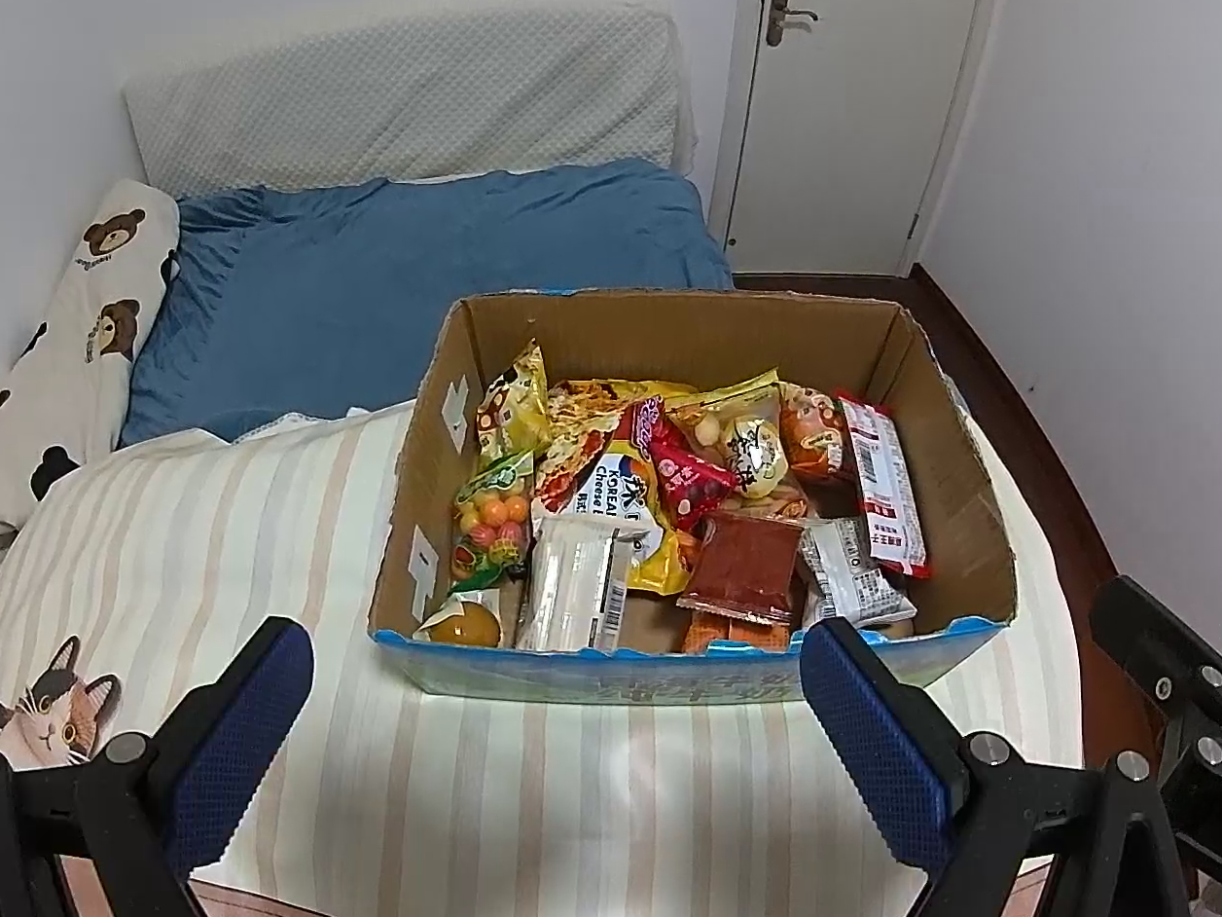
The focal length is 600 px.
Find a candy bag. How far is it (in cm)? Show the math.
Pixel: (492, 533)
Opposite edges: (489, 585), (493, 463)
Size in pixels = √((493 − 489)² + (585 − 463)²) = 122 px
Actual size ≈ 7.7 cm
Depth = focal length × actual size / size in pixels = 600 × 7.7 / 122 = 37.9 cm
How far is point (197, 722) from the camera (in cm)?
7.2
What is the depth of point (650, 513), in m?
0.37
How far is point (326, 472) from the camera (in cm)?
42.1
